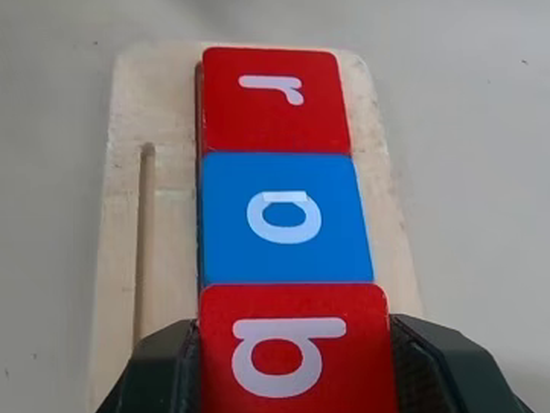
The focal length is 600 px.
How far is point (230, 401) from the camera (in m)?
0.089
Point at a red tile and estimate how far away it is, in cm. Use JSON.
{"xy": [299, 384], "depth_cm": 9.0}
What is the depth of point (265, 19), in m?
0.164
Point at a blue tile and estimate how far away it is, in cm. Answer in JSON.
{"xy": [282, 220], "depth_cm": 11.3}
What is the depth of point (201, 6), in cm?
16.5
